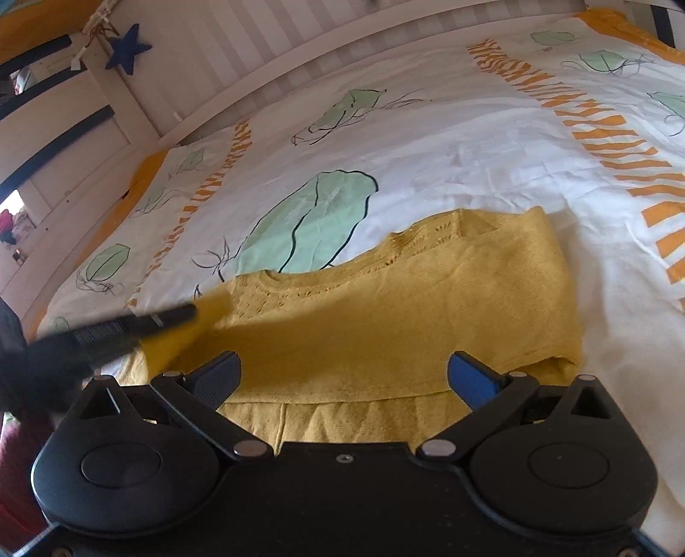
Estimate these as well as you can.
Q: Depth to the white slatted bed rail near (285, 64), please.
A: Roughly 33.9 inches
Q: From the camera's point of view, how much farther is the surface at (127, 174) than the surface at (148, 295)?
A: Roughly 19.2 inches
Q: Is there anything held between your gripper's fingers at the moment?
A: No, nothing is clearly held between my fingers, which are spread apart in front of a piece of yellow fabric.
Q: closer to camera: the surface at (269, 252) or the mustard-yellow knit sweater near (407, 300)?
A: The mustard-yellow knit sweater near (407, 300)
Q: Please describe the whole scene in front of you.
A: A folded mustard-yellow garment lies on a bed whose white cover is printed with green leaf-like shapes and orange stripes. Pale bed rails rise at the back and left, with a dark blue star hanging in the upper left corner. My black gripper is in the foreground, and another dark, blurry object reaches in from the left.
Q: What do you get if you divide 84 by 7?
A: 84 divided by 7 is 12.
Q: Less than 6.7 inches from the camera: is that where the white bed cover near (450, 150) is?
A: Nope
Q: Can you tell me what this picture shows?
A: It shows a folded mustard-yellow garment lying on a bed with a patterned white cover, seen from behind a black two-fingered gripper.
